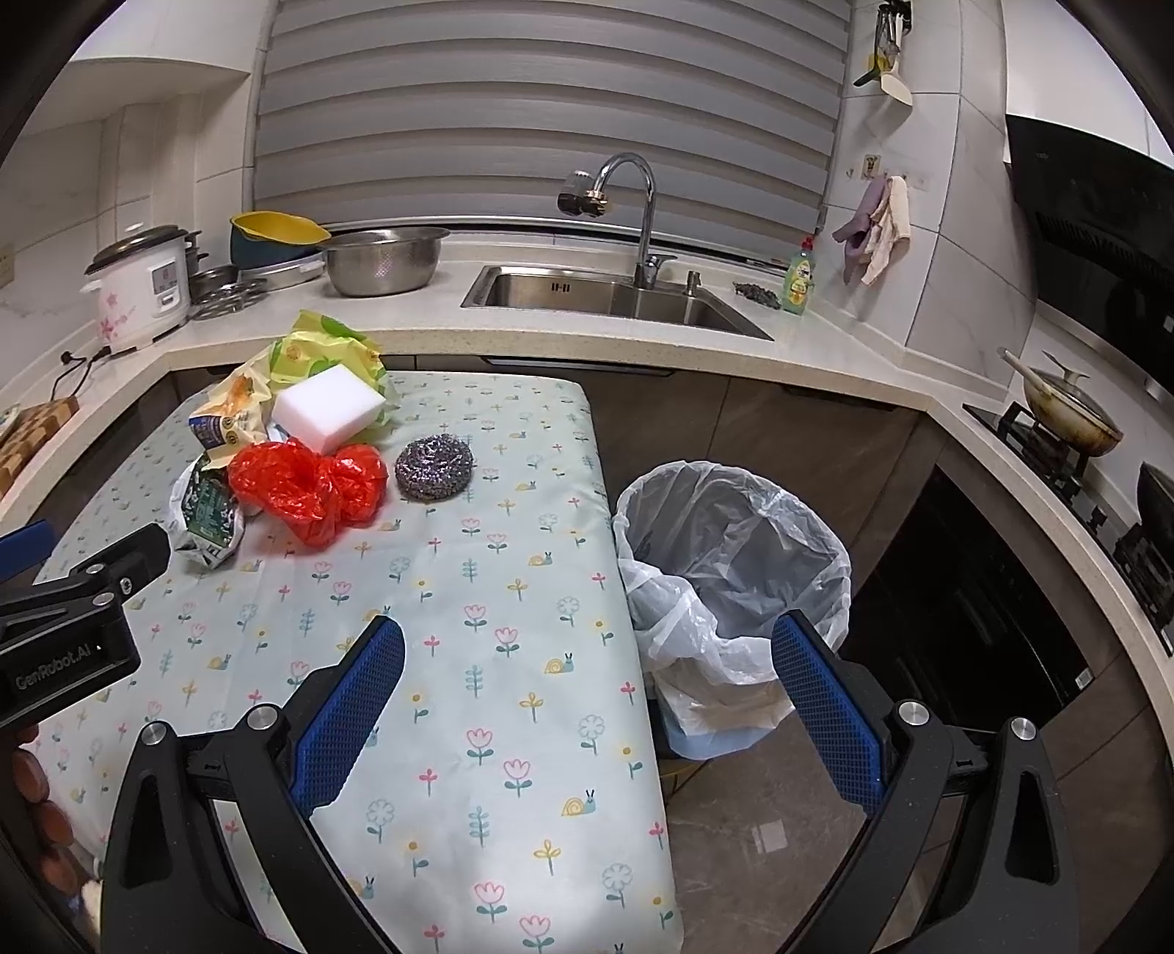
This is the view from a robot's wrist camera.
Input: Tell me how far into the scene the red bag sits, measured from the camera.
Output: ~31 cm.
Input: Find the true width of the steel scourer.
Output: ~8 cm.
Input: Identify the one closer to the camera: the steel scourer or the lined bin.
Output: The steel scourer.
